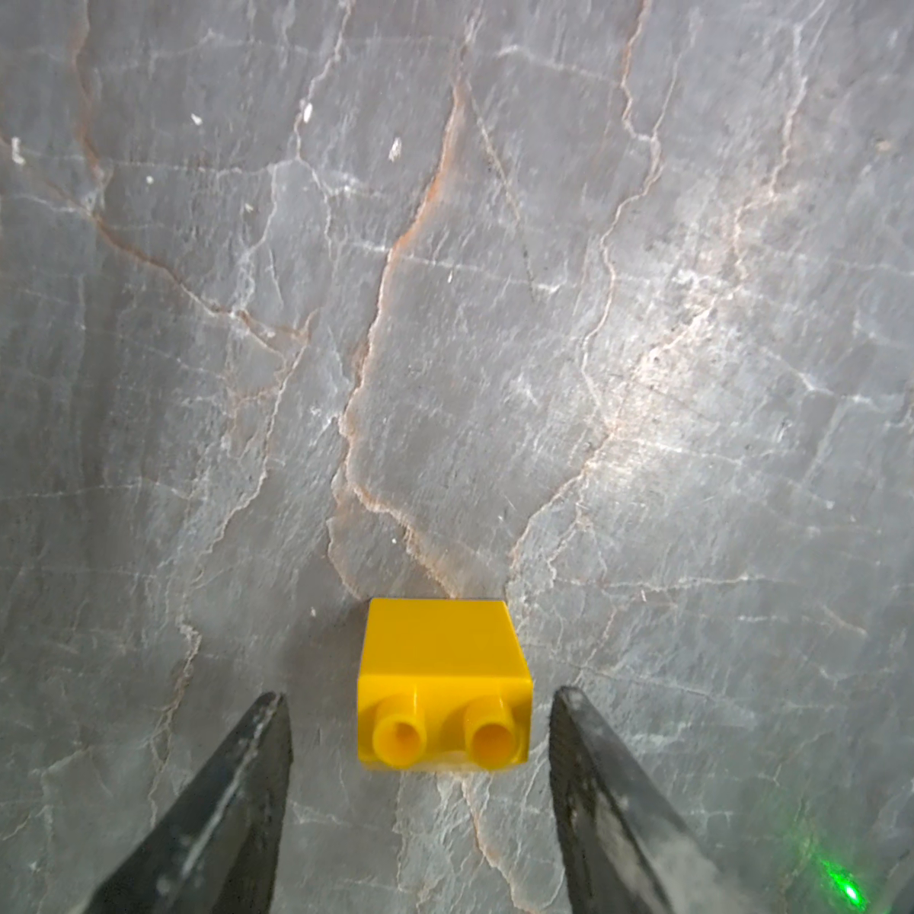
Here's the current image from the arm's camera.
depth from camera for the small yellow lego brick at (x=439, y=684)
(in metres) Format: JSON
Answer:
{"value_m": 0.088}
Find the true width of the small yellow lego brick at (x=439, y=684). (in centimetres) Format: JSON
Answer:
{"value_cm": 3.1}
